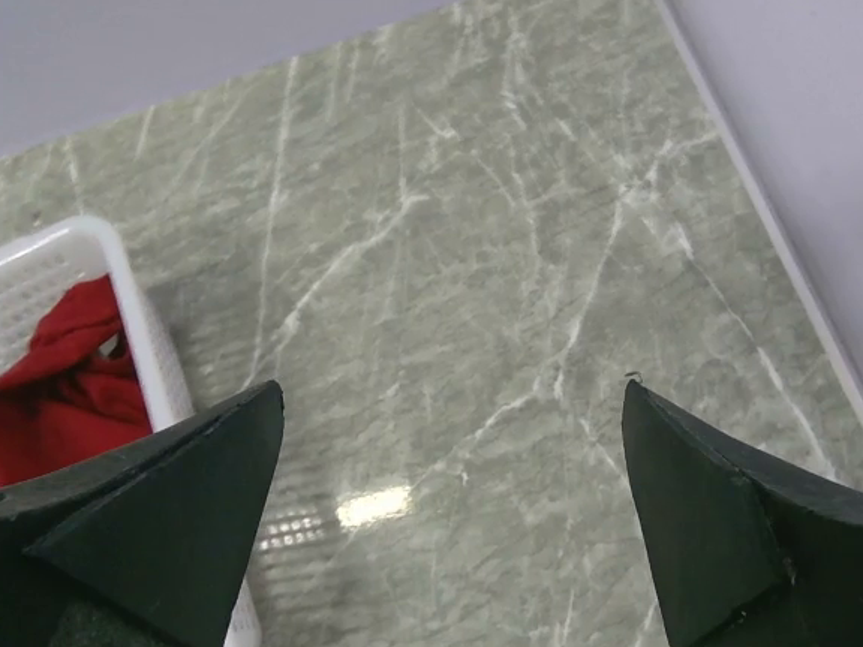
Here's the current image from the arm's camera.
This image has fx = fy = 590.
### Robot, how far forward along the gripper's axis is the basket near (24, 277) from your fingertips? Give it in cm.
20.9

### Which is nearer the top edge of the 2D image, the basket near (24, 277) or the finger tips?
the basket near (24, 277)

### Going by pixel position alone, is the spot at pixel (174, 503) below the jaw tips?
yes

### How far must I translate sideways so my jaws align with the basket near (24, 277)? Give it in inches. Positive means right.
-12.4

